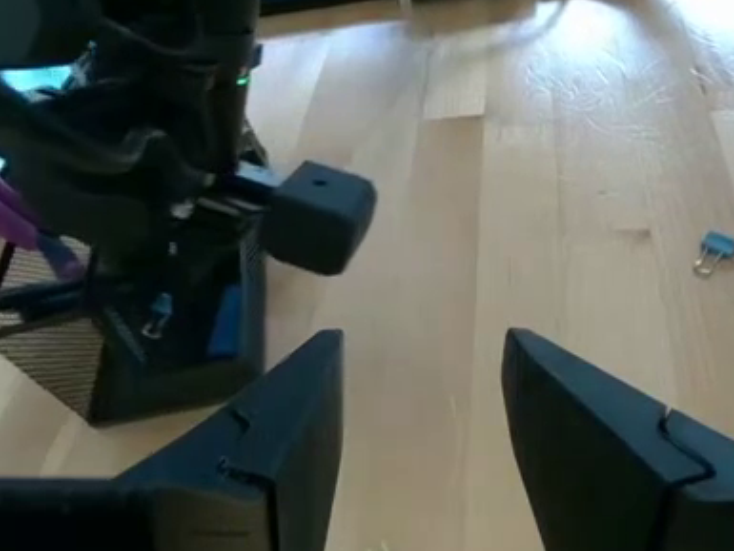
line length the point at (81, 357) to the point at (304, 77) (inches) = 12.4
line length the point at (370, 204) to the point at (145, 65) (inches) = 4.1
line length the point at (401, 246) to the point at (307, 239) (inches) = 5.1
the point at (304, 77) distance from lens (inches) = 20.6
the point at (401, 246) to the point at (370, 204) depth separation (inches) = 4.5
